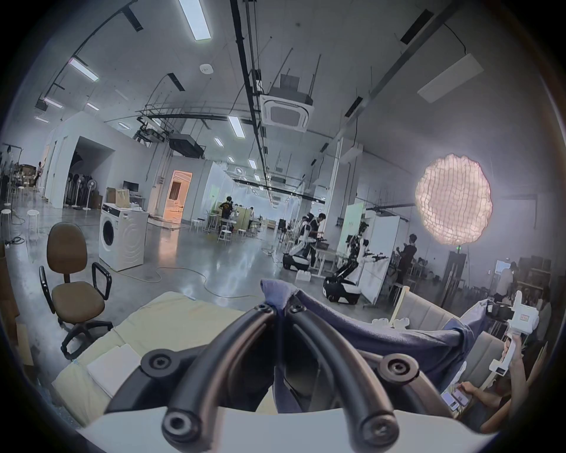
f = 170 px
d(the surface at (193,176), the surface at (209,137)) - 1.91 metres
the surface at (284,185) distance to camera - 8.06 metres
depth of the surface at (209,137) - 6.30 metres
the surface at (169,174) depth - 5.90 metres
